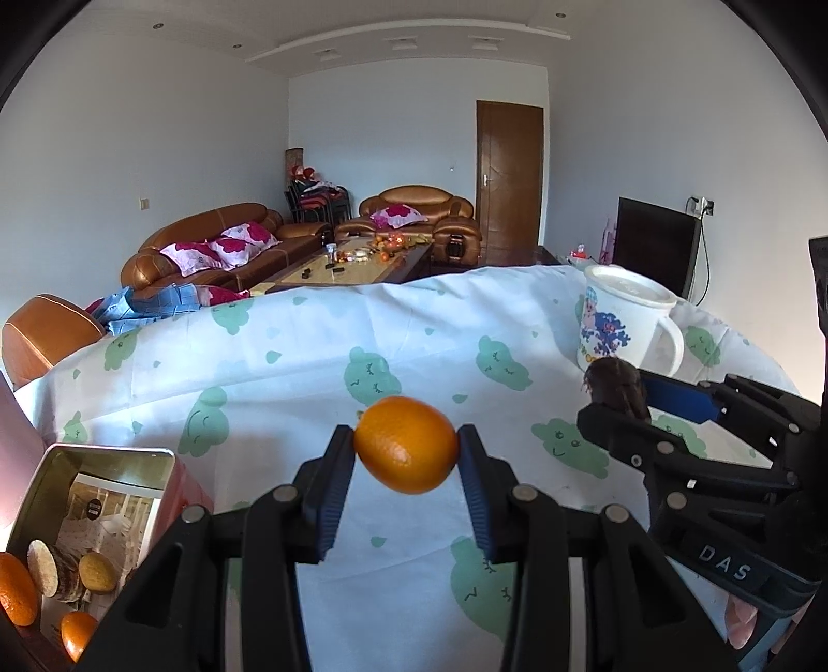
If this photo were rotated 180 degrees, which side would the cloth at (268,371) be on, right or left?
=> right
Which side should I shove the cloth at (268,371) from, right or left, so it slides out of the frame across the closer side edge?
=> right
